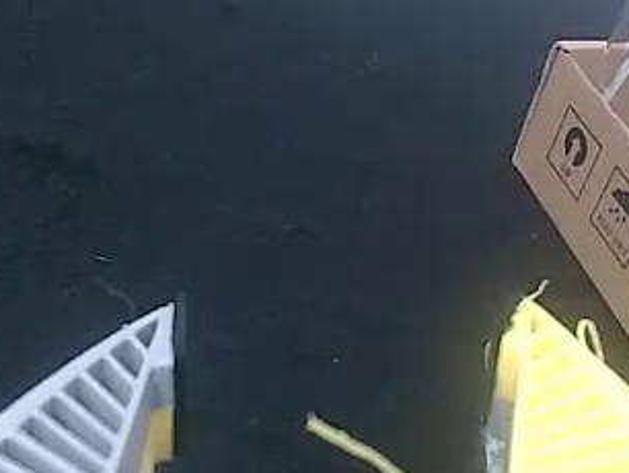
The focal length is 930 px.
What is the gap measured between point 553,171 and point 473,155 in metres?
0.042

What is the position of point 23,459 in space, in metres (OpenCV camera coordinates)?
(-0.033, 0.025, 0.105)

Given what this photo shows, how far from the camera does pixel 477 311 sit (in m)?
0.304

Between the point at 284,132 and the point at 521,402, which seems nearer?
the point at 521,402

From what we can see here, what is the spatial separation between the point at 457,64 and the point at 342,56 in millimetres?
54

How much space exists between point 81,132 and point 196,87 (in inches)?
2.18

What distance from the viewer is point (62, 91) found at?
357mm

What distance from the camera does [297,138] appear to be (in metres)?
0.359

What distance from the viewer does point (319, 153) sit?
0.355 metres

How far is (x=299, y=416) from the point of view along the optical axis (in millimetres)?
261

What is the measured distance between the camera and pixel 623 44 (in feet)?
1.029

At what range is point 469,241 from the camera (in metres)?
0.329

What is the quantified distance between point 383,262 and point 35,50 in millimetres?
172

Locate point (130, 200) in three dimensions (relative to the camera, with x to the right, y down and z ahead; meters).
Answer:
(-0.063, -0.012, 0.316)

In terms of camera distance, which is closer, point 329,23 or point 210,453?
point 210,453

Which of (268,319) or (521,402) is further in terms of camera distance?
(268,319)

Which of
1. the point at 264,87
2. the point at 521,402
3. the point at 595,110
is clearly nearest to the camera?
the point at 521,402

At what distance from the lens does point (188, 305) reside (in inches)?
11.23

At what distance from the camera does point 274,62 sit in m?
0.398

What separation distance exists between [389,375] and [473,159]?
12.2 cm

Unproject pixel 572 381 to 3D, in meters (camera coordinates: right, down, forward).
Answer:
(0.031, 0.017, 0.114)

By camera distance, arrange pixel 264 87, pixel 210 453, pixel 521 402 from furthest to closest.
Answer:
pixel 264 87
pixel 210 453
pixel 521 402

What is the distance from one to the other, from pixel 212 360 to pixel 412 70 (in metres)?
0.193
